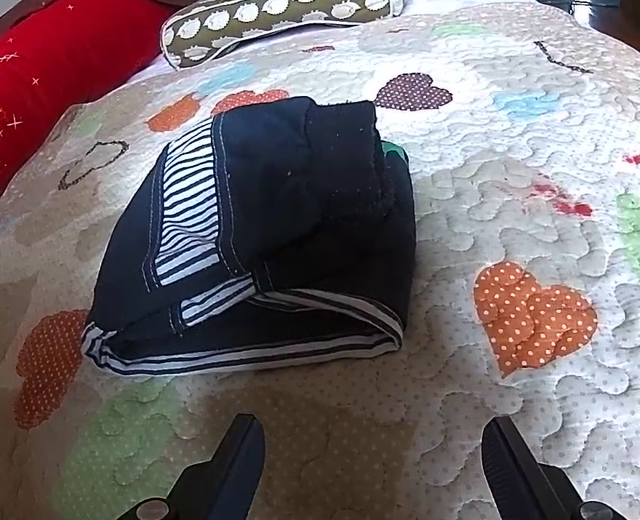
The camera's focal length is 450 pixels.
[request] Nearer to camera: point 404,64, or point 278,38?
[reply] I'd say point 404,64.
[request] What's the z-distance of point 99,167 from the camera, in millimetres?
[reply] About 472 millimeters from the camera.
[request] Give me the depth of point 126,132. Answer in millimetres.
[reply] Depth: 535 millimeters.
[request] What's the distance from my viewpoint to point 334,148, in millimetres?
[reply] Roughly 232 millimeters.
